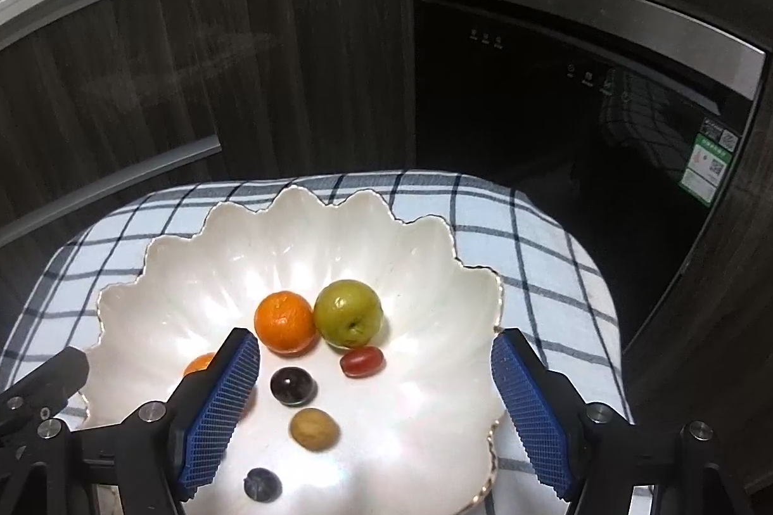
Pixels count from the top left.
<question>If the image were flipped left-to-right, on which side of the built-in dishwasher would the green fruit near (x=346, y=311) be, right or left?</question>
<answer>right</answer>
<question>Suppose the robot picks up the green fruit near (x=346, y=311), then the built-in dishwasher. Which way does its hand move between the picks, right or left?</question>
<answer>right</answer>
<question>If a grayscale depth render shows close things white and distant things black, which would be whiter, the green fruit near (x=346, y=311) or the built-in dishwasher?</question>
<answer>the green fruit</answer>
